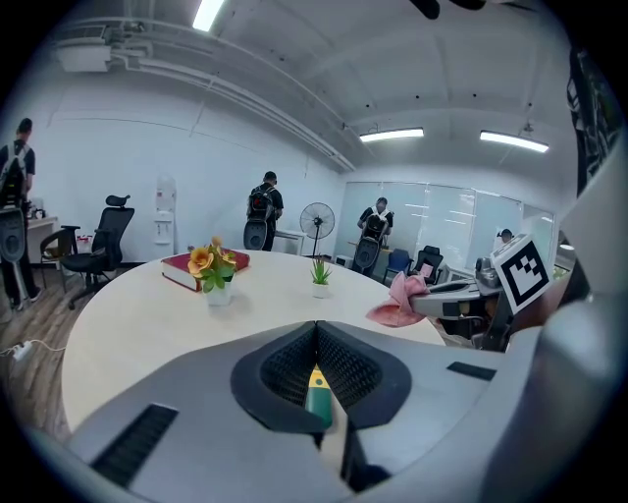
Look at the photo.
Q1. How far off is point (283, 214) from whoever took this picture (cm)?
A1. About 326.4 cm

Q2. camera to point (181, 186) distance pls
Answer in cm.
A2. About 175.6 cm

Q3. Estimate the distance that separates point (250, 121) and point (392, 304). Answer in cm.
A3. About 354.4 cm

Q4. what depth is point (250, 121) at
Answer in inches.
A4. About 87.6 in

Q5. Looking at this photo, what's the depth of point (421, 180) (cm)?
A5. About 299.0 cm

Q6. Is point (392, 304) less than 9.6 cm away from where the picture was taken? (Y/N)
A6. N

